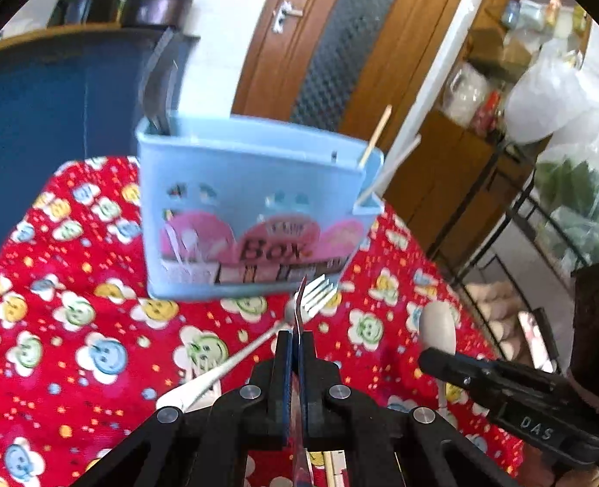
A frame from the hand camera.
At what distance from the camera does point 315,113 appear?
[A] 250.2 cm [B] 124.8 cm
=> [B]
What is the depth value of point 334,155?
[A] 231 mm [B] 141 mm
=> [A]
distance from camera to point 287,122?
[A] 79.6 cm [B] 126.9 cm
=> [B]
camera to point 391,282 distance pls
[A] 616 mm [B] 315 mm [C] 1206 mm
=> [B]
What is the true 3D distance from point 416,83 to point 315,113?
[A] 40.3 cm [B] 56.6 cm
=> [B]
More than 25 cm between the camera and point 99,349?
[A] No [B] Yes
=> [A]
